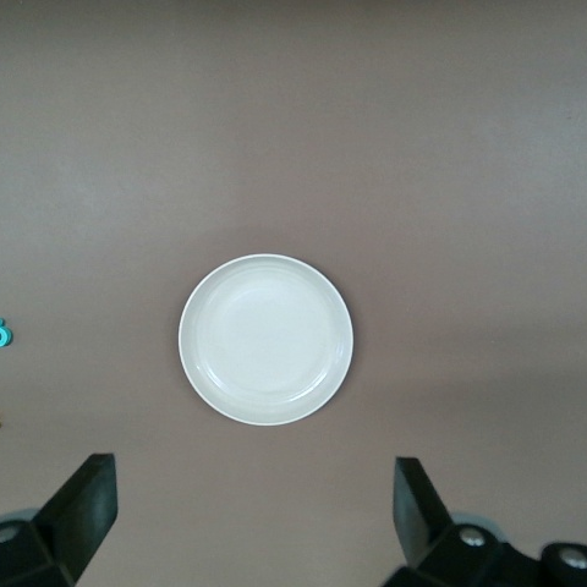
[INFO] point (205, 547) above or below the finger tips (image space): Below.
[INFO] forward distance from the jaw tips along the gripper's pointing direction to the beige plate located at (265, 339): 39.1 centimetres.
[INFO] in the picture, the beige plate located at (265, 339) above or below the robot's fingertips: Above.
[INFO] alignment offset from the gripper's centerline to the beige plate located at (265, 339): Left: 1.4 centimetres, down: 3.7 centimetres.
